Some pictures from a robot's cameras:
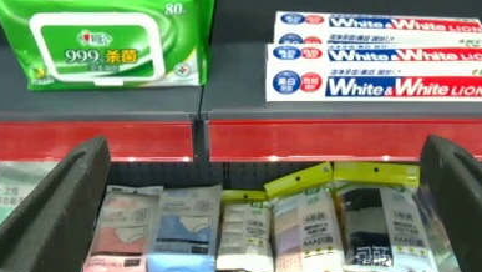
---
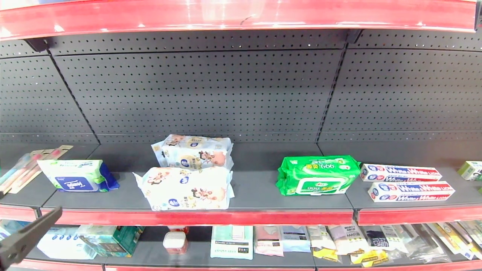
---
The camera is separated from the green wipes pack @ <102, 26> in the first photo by 36.1cm.
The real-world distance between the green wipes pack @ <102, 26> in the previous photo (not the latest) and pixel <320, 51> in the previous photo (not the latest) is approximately 19.4cm.
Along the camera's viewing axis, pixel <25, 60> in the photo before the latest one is 39.5cm out.
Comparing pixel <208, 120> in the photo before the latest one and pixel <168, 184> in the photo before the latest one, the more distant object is pixel <168, 184> in the photo before the latest one.
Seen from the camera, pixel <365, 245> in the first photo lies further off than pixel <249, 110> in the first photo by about 27.2cm.
